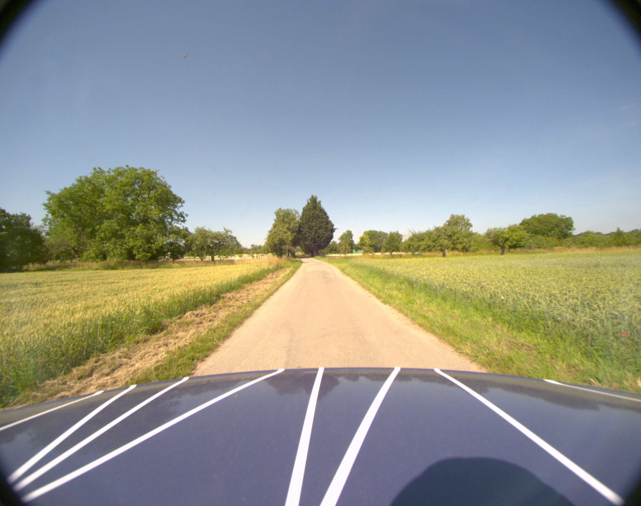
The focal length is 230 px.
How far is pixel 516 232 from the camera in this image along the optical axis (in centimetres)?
3256

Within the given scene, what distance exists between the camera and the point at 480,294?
6.17 m

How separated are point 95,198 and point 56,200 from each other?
12.4 ft

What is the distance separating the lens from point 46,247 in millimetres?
27801

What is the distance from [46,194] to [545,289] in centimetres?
4331

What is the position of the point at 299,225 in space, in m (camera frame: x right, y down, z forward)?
(-6.83, -9.01, 68.89)

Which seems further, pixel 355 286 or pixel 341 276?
pixel 341 276

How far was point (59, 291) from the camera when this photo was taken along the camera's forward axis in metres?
9.63

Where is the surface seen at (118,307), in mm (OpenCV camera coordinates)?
(-5267, 1344, 5822)

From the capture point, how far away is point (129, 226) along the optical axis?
30.5 meters

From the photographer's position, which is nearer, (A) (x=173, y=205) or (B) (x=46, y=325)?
(B) (x=46, y=325)

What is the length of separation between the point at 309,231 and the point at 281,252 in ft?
95.3

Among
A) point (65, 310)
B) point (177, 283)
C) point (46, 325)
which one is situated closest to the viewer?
point (46, 325)

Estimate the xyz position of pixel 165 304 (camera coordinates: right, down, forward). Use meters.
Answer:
(-3.93, 1.23, 5.66)

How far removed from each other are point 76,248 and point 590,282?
179 ft

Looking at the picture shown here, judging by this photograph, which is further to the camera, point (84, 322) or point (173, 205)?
point (173, 205)

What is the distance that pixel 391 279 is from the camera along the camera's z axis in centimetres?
1051

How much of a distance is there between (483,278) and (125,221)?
39.3m

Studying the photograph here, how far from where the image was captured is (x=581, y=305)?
13.1 feet

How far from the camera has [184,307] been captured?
623 centimetres

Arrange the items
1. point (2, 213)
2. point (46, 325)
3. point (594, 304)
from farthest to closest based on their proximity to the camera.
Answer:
1. point (2, 213)
2. point (46, 325)
3. point (594, 304)

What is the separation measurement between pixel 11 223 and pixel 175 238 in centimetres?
1698

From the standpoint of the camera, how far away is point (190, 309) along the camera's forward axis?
20.8 ft
